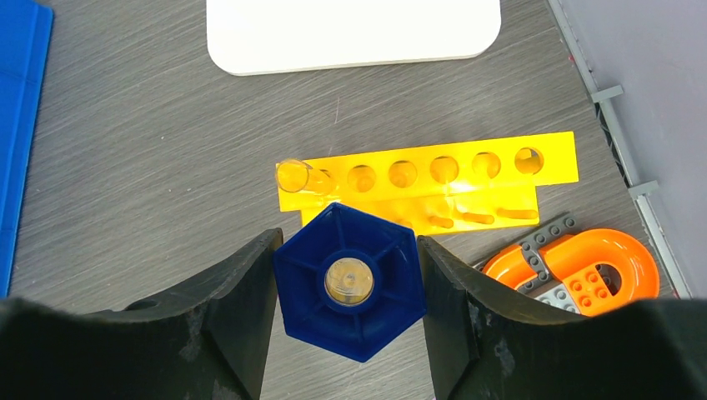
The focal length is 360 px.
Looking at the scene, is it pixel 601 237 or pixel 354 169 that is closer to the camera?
pixel 354 169

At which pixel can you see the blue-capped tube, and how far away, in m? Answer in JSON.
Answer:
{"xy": [350, 284], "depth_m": 0.130}

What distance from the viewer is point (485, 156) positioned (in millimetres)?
276

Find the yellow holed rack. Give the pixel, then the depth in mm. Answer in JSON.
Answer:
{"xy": [467, 167], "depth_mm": 275}

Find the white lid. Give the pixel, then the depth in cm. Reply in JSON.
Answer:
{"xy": [350, 34], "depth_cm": 36.7}

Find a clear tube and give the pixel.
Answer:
(294, 175)

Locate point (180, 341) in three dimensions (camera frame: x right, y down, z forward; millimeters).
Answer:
(-30, 24, 61)

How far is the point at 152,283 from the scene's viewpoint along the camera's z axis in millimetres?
385

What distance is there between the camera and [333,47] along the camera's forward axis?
1.203 feet

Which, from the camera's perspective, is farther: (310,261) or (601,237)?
(601,237)

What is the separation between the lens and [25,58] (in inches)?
14.75

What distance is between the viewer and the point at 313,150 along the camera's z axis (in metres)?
0.376

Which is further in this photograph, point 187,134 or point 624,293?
point 187,134

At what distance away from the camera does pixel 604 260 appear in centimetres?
32.5

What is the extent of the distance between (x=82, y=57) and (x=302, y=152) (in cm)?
27.2

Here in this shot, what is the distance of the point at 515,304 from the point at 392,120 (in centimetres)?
31.3

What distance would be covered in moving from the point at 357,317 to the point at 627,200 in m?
0.350

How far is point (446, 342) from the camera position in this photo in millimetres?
97

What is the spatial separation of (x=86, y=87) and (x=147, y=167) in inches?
4.57

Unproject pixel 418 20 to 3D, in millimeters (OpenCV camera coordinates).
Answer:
(64, -184, 365)

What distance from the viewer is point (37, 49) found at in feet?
1.270
